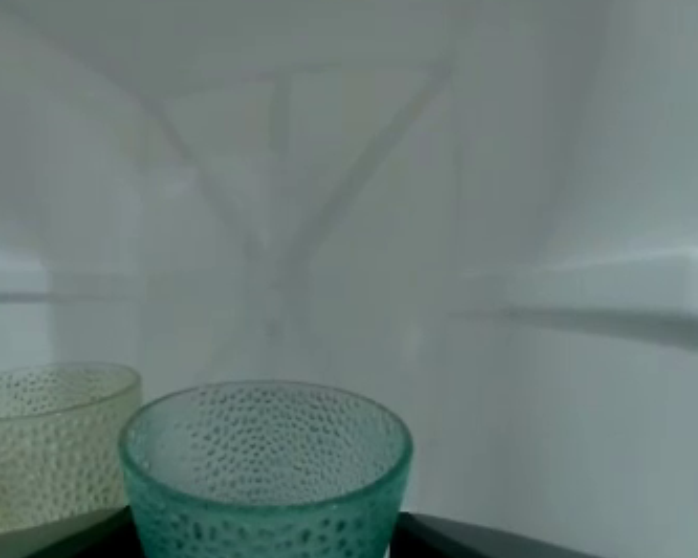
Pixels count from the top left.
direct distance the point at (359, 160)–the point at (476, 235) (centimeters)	8
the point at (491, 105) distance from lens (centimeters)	18
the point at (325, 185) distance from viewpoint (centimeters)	19
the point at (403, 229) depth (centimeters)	18
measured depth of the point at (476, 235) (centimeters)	18
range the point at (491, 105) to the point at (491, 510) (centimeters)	24
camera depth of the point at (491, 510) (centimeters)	16
